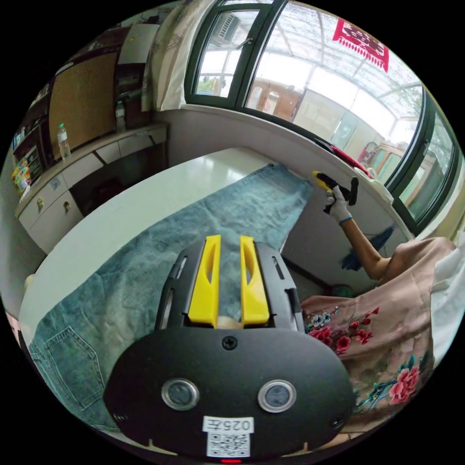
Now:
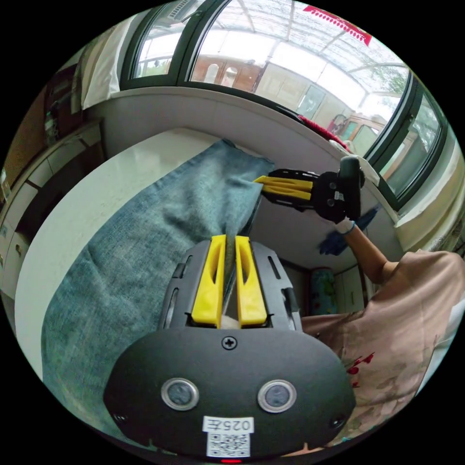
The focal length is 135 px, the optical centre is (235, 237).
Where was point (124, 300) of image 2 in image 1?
[231, 229]
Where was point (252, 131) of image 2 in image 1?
[296, 157]
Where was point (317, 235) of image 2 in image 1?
[340, 250]
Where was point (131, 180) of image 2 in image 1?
[223, 175]
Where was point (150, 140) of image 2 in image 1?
[224, 152]
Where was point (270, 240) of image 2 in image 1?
[299, 251]
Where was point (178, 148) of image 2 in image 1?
[246, 162]
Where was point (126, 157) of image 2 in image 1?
[211, 159]
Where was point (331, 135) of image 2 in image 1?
[355, 163]
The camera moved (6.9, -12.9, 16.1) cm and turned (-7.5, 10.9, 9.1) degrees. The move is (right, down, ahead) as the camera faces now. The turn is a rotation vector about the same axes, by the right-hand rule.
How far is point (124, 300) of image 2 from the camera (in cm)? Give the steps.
Match in image 1: (231, 229)
Lens distortion: too large to triangulate
Depth by eye: about 12.5 cm
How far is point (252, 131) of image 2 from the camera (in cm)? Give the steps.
Match in image 1: (296, 157)
Lens distortion: too large to triangulate
Depth by eye: about 45.9 cm
